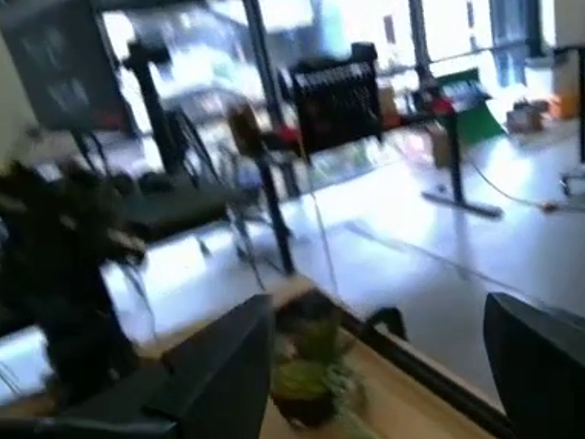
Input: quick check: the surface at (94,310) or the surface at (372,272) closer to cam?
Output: The surface at (94,310).
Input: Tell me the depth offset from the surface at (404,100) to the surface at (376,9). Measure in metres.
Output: 1.20 m.
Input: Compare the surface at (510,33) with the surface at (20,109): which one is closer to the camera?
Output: The surface at (20,109).
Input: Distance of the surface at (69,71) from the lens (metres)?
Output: 1.20 m.
